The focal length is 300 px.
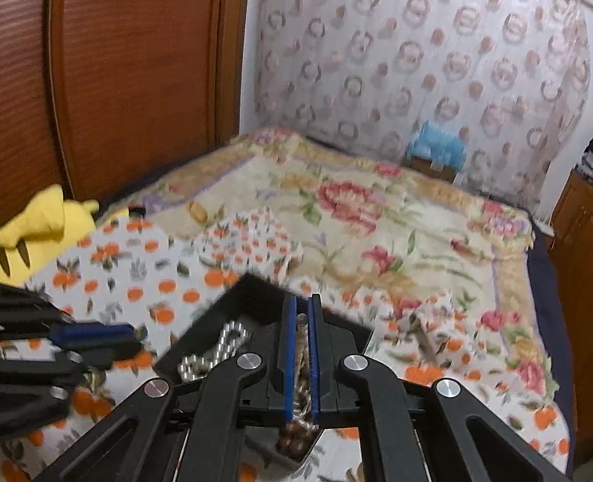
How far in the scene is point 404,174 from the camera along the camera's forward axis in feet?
4.043

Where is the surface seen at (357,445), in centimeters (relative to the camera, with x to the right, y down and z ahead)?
(5.0, 17.2, 20.2)

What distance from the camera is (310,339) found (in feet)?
0.310

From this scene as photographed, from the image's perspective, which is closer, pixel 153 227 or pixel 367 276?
pixel 153 227

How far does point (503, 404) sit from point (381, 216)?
82.1 cm

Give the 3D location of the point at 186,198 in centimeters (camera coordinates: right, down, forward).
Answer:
(-34.0, -12.9, 86.7)

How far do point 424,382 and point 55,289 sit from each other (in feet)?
1.449

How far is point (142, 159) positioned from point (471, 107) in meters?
1.837

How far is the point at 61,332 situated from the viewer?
0.431 feet

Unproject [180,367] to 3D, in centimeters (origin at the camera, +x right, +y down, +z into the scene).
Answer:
(-9.6, 10.5, 21.7)

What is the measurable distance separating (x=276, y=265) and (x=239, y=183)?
0.431 metres

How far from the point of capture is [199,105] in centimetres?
112.6

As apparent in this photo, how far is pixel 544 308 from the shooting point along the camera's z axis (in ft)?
2.238

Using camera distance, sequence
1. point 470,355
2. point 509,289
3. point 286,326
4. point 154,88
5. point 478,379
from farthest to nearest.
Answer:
1. point 154,88
2. point 509,289
3. point 470,355
4. point 478,379
5. point 286,326

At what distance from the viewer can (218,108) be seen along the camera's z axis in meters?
1.236

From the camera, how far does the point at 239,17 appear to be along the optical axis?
161.5 cm

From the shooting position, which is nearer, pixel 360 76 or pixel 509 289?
pixel 509 289

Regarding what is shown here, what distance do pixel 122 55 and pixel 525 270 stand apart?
5.072 feet

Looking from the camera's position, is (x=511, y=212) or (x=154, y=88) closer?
(x=154, y=88)

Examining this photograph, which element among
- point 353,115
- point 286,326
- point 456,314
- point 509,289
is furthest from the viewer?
point 353,115

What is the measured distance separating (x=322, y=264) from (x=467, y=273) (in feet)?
1.479

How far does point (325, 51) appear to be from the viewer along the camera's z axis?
169.5 cm

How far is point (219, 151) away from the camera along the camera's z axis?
117.9 cm
